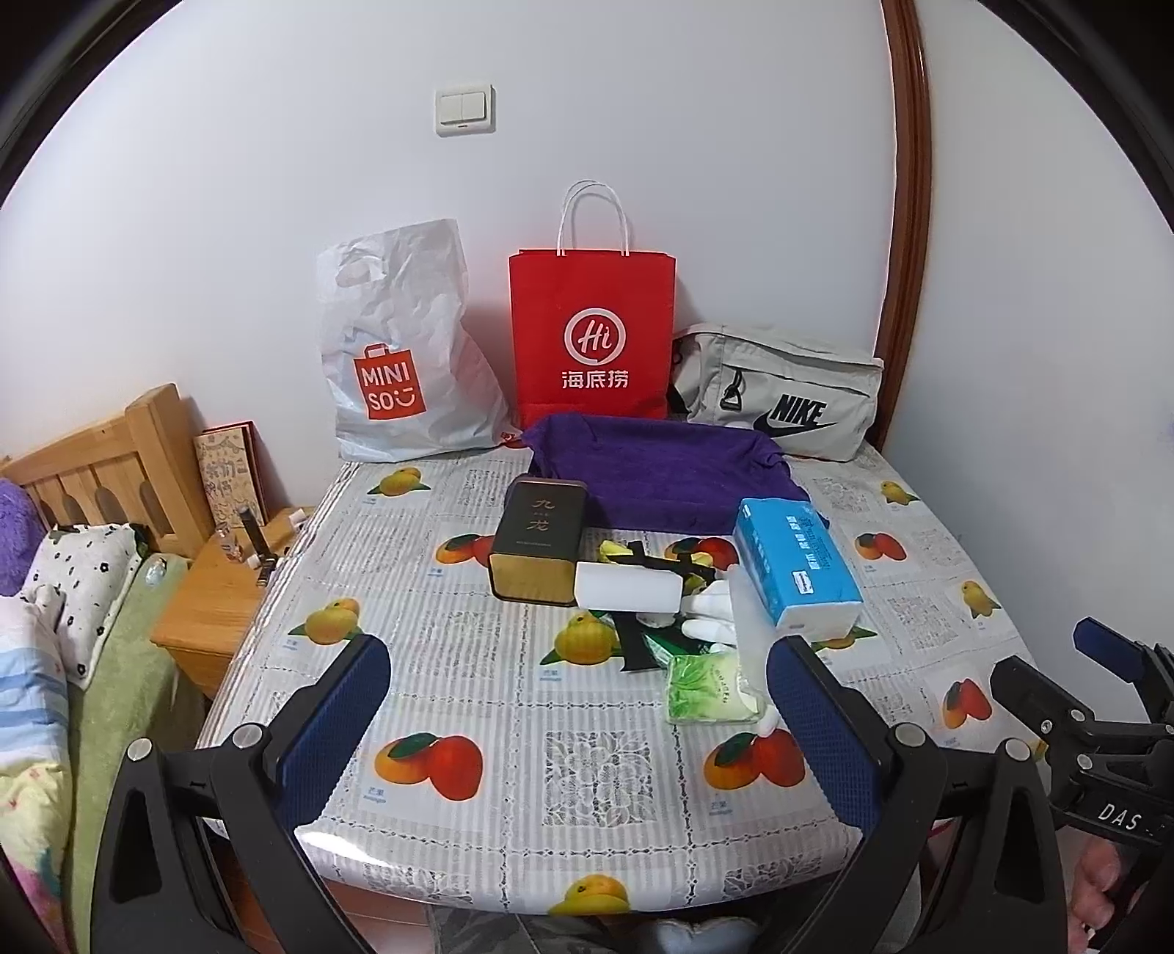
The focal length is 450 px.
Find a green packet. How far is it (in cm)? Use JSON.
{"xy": [709, 687], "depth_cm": 31.7}
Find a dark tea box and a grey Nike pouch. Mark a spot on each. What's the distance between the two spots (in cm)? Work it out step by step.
Dark tea box: pixel (540, 536), depth ≈ 40.5 cm
Grey Nike pouch: pixel (786, 397), depth ≈ 61.1 cm
Offset across the image ≈ 39.4 cm
Depth offset = 61.1 - 40.5 = 20.6 cm
Distance = √(offset across the image² + depth offset²) = √(39.4² + 20.6²) = 44.5 cm
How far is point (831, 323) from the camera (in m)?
0.719
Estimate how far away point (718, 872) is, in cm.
22.1
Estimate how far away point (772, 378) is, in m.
0.607
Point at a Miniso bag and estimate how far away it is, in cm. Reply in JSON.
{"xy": [397, 368], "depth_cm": 50.8}
